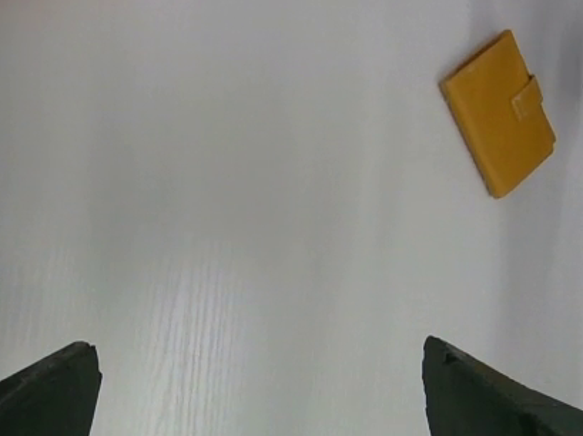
1. In order to align with the orange wallet at pixel x=492, y=93, should the arm translate left or right?
right
2. How deep is the orange wallet at pixel x=492, y=93 relative to the fingertips, in the gripper's pointing direction? Round it.
30 centimetres
